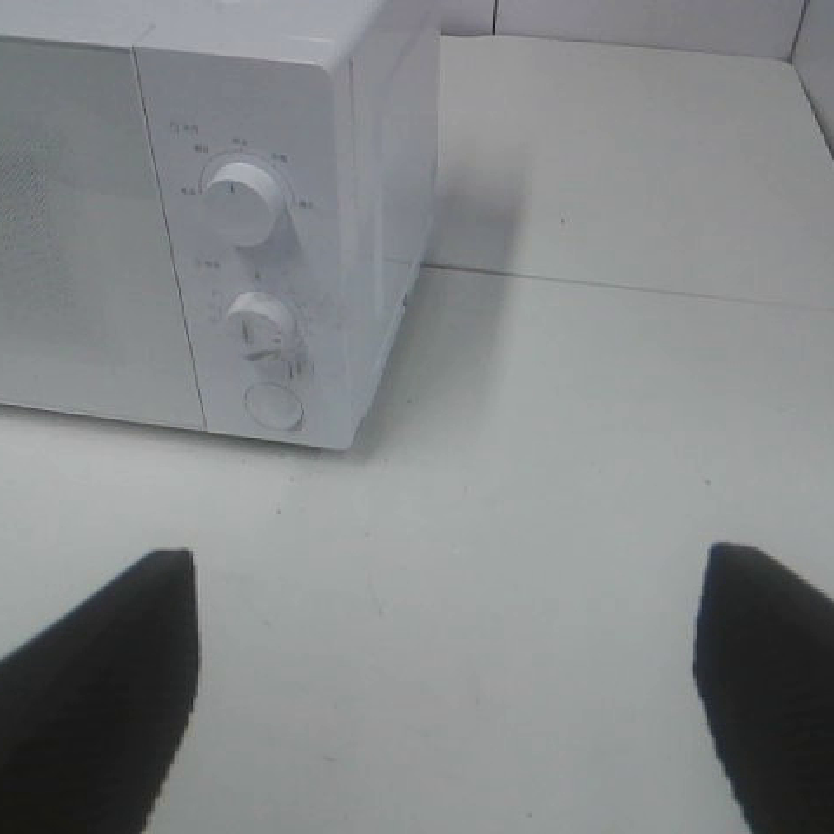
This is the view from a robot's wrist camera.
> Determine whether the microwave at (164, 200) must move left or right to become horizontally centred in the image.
right
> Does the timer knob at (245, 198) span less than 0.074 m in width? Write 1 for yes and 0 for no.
1
